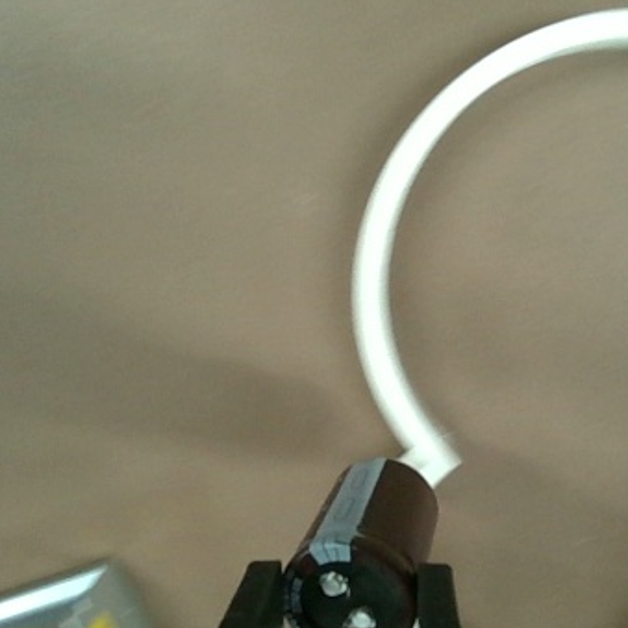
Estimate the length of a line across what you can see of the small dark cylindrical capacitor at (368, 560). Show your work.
Real size ≈ 2.4 cm
Endpoints: (301, 546), (415, 570)
Size in pixels = √((415 - 301)² + (570 - 546)²) = 116 px
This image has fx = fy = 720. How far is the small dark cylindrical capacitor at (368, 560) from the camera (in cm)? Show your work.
Depth = focal length × real size / size in pixels = 720 × 2.4 / 116 = 14.9 cm
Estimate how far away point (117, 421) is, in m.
0.25
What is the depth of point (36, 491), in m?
0.26
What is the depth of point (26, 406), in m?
0.25
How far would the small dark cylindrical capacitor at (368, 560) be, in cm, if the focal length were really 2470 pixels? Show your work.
Depth = focal length × real size / size in pixels = 2470 × 2.4 / 116 = 51.1 cm
